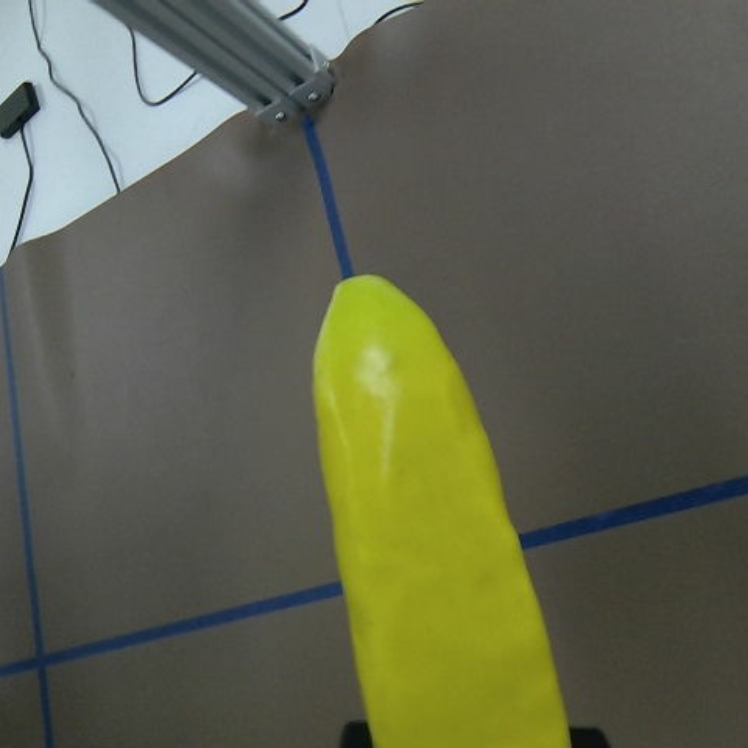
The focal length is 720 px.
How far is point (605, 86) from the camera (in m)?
0.466
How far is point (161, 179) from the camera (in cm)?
65.0
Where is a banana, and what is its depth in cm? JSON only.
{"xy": [454, 661], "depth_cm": 12.8}
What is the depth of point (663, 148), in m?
0.443
